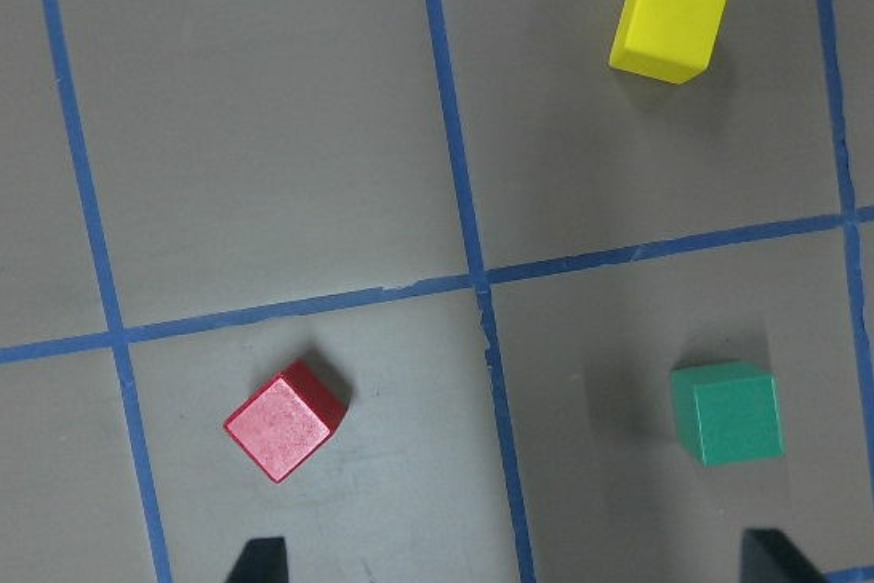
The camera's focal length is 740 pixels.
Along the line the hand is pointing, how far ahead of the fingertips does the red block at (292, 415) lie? 275 mm
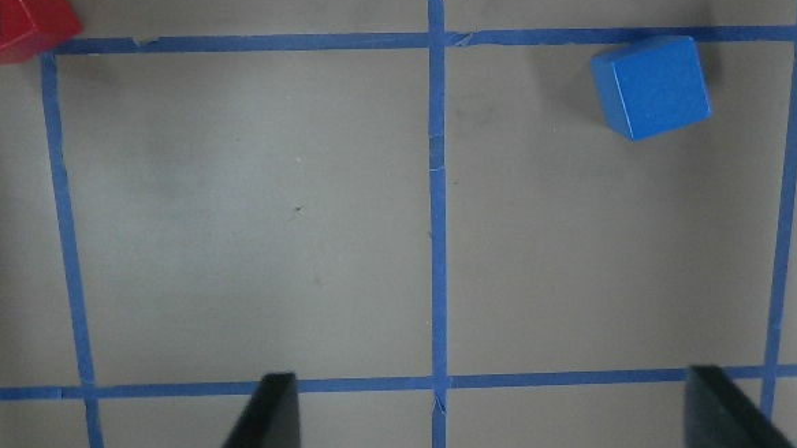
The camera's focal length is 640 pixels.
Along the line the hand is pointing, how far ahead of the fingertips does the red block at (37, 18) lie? 204 mm
